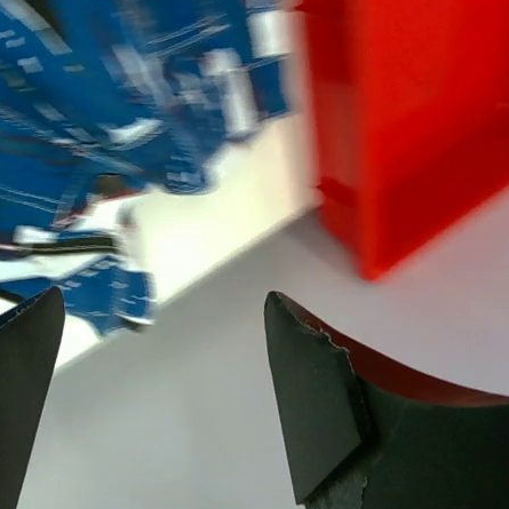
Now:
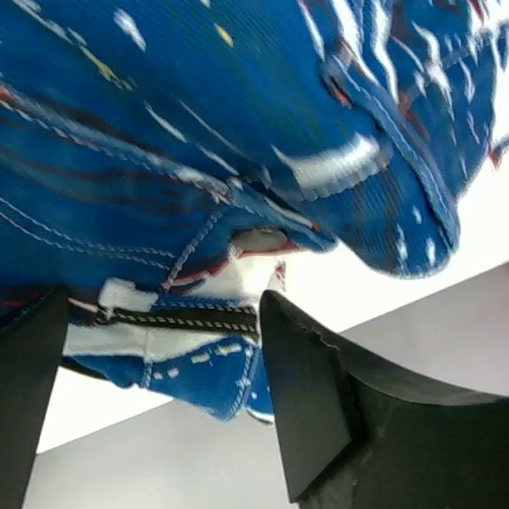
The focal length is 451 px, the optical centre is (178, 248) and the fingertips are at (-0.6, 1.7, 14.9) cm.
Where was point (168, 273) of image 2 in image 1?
[53, 215]
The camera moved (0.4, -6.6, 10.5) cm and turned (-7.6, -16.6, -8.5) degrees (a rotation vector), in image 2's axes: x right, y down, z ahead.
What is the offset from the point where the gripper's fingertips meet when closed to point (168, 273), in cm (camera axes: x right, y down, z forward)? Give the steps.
Match in image 1: (53, 215)
Lens distortion: small
Corrected for the turn = (53, 215) rotated by (7.6, 16.6, 8.5) degrees = (196, 148)
Disparity in y = 148 − 273 = -125 px
Pixels from centre = 148 − 248 = -100 px
Depth = (focal length × move down − pixels from centre × move ahead) / disparity = (451 × (-6.6) − (-100) × 10.5) / (-125) = (-2976.6 − (-1050)) / (-125) = -1926.6 / (-125) = 15.4 cm
Right of the camera = (x − centre x) × depth / focal length = (168 − 178) × 15.4 / 451 = -0.3 cm
Down from the camera = (y − centre y) × depth / focal length = (273 − 248) × 15.4 / 451 = 0.9 cm
Offset = (right, down, depth) − fingertips = (-0.3, 0.9, 15.4) − (-0.6, 1.7, 14.9) = (0.3, -0.8, 0.5) cm
Would the fingertips close on that exact spot? maybe
